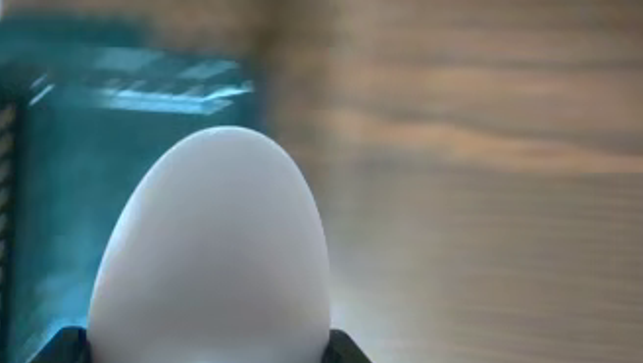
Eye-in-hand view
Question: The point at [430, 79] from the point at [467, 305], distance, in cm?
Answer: 10.2 cm

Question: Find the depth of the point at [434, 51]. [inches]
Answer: 11.5 in

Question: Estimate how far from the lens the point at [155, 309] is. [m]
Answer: 0.087 m

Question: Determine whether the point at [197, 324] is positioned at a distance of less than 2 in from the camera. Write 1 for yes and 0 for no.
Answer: 0

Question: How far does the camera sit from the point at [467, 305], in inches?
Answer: 11.9 in

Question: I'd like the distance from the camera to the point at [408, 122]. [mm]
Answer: 294 mm

